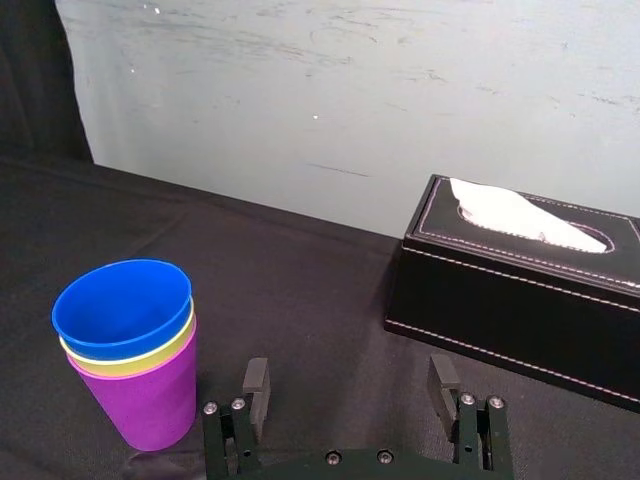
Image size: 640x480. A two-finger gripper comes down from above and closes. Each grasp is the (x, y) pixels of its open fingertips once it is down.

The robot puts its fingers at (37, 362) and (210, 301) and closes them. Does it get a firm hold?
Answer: Yes

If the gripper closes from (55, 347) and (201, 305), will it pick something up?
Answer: Yes

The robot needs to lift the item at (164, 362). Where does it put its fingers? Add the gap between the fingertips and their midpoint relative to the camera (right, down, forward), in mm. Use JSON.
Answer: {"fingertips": [[44, 366], [213, 312]], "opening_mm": 85, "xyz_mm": [-101, 49, 211]}

